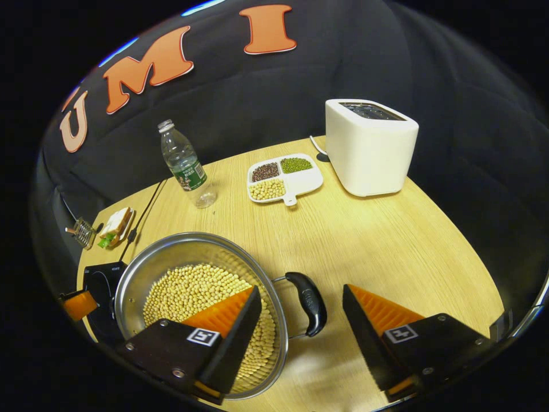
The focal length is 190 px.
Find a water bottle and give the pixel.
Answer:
(183,163)

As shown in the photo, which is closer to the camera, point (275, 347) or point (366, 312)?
point (366, 312)

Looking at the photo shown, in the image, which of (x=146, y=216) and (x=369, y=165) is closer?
(x=369, y=165)

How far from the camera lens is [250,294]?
132mm

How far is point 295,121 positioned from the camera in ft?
1.726

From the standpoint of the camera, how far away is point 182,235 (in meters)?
0.231

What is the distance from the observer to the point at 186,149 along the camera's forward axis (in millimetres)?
296

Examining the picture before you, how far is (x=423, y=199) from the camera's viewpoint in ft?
0.879

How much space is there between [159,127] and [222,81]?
0.914 feet

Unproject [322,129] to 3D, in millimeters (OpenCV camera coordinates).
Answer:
(152, -294, 555)

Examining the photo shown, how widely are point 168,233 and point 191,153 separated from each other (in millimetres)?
193

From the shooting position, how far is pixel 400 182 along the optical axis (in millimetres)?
263

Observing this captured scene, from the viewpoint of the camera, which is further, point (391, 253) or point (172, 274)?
point (172, 274)

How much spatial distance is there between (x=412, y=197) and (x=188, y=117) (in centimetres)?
62.7

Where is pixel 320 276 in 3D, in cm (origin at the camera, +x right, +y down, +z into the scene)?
(5.9, 10.6, 22.3)

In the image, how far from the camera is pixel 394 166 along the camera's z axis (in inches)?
9.34

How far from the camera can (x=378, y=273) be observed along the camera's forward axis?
20.1 centimetres

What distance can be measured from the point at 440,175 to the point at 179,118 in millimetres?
910

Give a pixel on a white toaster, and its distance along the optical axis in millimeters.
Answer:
(369, 146), 218 millimeters

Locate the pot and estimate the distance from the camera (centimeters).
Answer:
(167, 255), 23.7 centimeters
